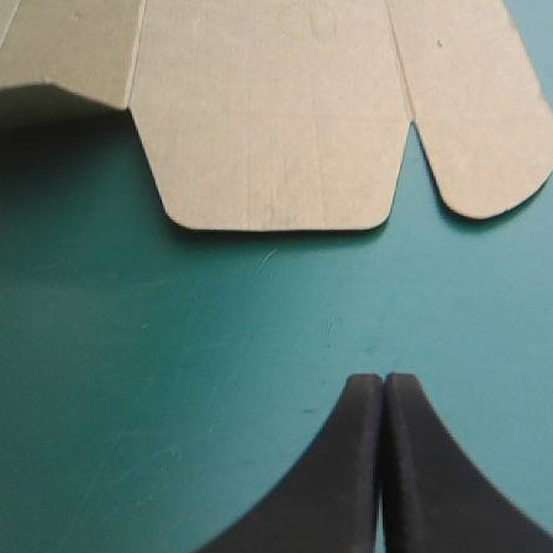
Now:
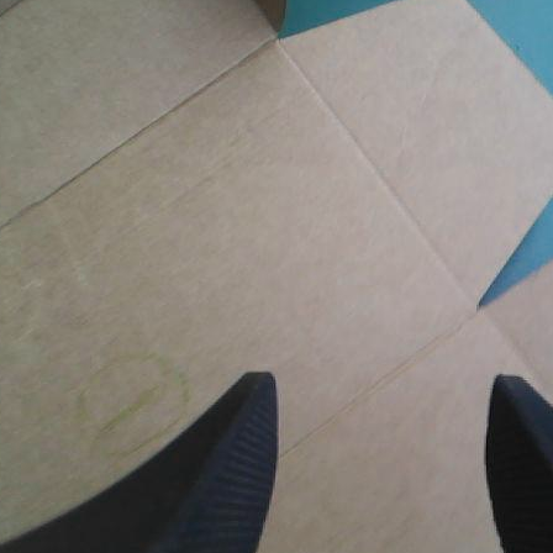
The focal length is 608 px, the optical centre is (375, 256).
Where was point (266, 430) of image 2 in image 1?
on the gripper
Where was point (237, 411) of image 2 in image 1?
on the gripper
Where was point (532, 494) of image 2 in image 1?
on the gripper
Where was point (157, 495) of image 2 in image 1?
on the gripper
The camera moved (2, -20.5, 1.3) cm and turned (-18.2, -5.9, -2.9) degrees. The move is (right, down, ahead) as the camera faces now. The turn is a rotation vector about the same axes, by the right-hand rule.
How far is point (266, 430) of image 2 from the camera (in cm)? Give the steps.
Same point in image 1: it moves with the camera, so can't triangulate
Estimated depth ≈ 11.1 cm
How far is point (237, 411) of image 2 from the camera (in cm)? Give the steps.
Same point in image 1: it moves with the camera, so can't triangulate
Estimated depth ≈ 9.9 cm
